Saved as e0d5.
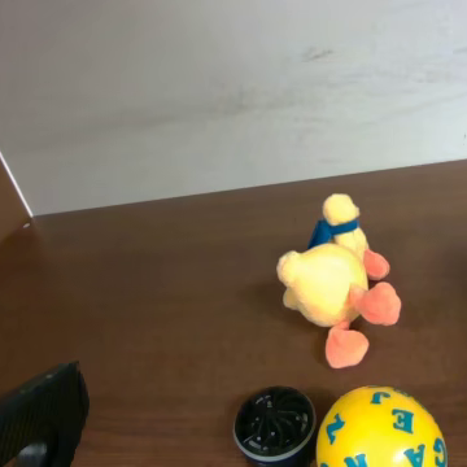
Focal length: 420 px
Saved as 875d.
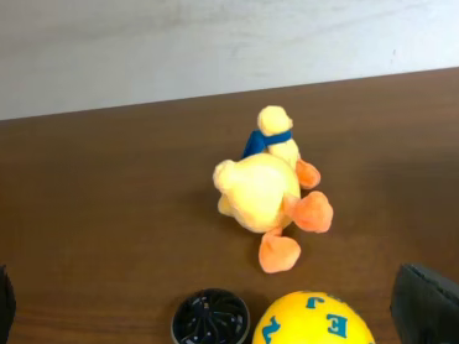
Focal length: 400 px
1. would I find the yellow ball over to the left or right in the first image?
Right
